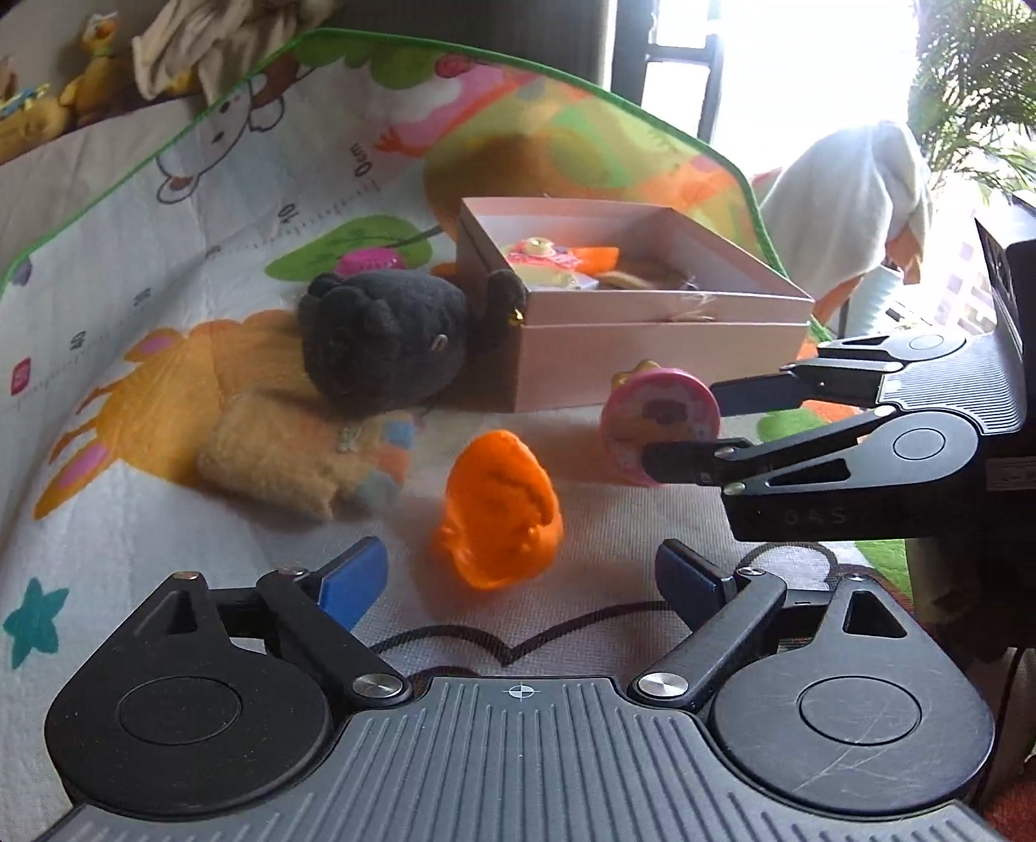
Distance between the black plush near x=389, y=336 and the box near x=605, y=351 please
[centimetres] 10.8 cm
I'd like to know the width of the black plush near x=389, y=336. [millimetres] 63 mm
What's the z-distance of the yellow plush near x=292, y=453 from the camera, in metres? 0.185 m
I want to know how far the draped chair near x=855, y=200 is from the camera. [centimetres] 85.8 cm
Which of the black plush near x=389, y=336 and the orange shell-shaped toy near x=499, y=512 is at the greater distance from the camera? the black plush
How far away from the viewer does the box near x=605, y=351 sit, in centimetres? 24.2 cm
